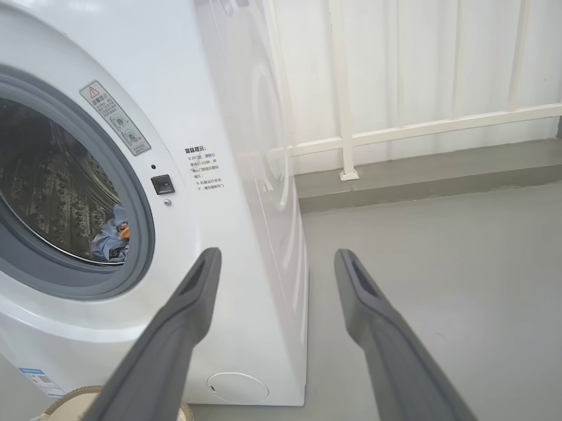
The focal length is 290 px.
What's the depth to the spot at pixel <469, 42>?
Answer:
825 mm.
Compute the depth of the spot at pixel <152, 77> in camera coordinates.
Answer:
240 mm.
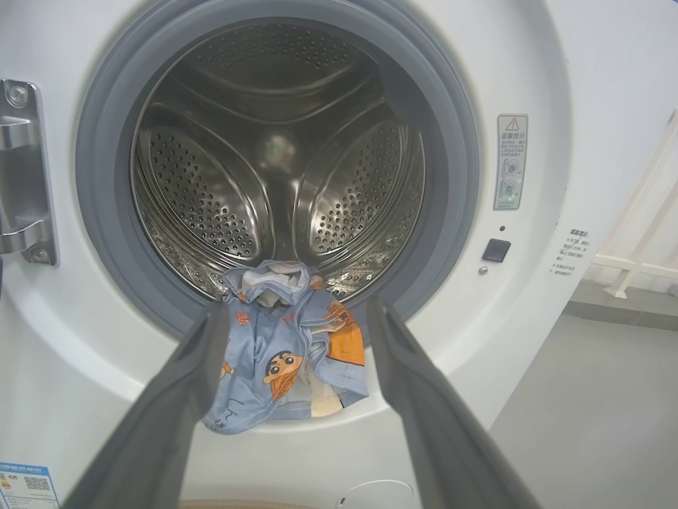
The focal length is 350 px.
What's the depth to the spot at pixel <313, 364>?
Answer:
334 mm.
Compute the depth of the spot at pixel <253, 322> in camera coordinates.
Answer:
343 mm.
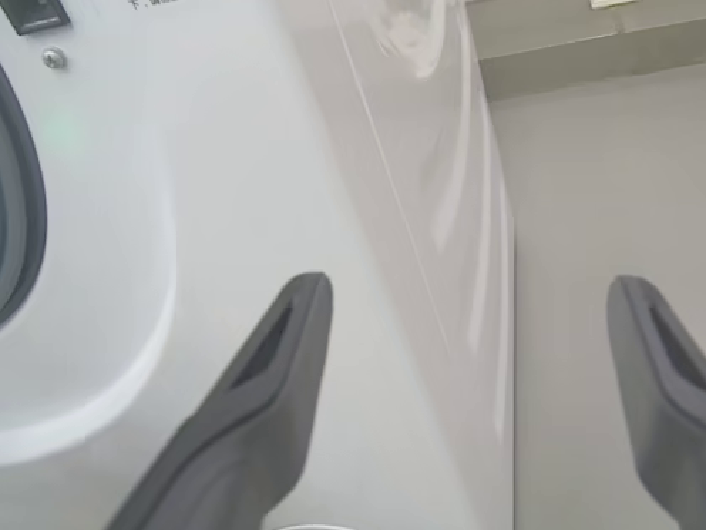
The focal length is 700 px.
What's the depth to the spot at pixel <3, 207>?
Answer:
324 mm.
Compute the depth of the spot at pixel <104, 358> in camera coordinates.
Answer:
382 mm.
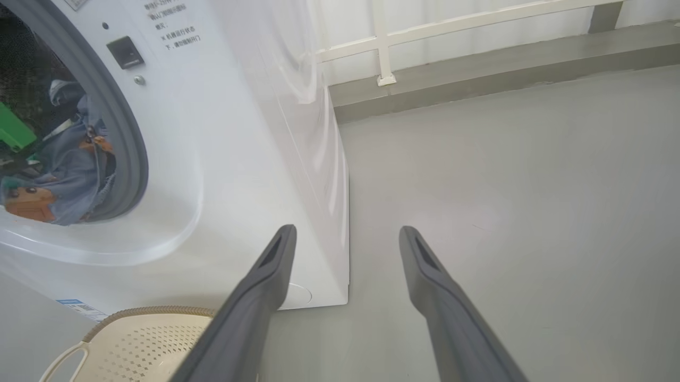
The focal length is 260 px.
What's the depth to the spot at pixel <60, 337>?
Answer:
554 mm.
Compute the depth of the spot at pixel <574, 256> in camera coordinates.
Answer:
430 mm.
